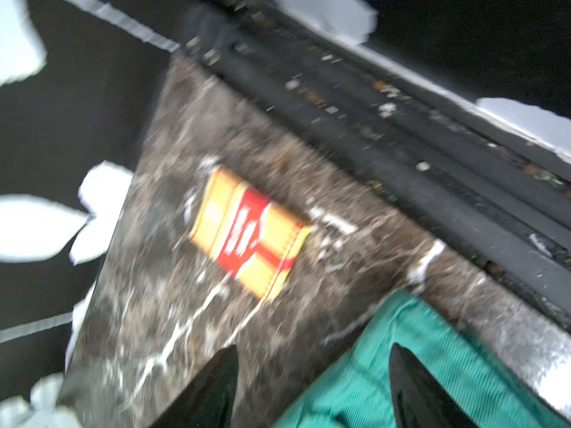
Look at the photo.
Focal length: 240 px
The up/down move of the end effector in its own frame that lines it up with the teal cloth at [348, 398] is 7.8 centimetres down.
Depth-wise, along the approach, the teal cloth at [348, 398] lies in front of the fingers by 2.7 centimetres.
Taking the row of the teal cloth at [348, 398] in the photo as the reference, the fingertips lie above it.
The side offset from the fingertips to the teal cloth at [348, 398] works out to 2.4 centimetres right.
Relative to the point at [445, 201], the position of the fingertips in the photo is lower.
